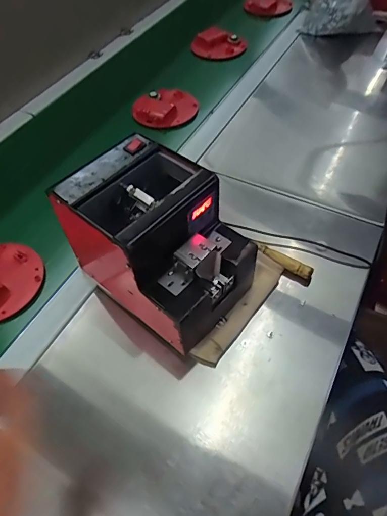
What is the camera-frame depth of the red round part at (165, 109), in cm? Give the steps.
Opposite edges: (131, 109), (198, 109)
Physical span across the view ~ 12.5 cm
Span in the image = 198 - 131 = 67 px
Focal length ~ 390 px
Distance = focal length * physical span / span in the image = 390 * 12.5 / 67 = 72.8 cm
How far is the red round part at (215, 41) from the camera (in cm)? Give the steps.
Opposite edges: (191, 44), (247, 44)
Physical span across the view ~ 12.5 cm
Span in the image = 247 - 191 = 56 px
Distance = focal length * physical span / span in the image = 390 * 12.5 / 56 = 87.1 cm
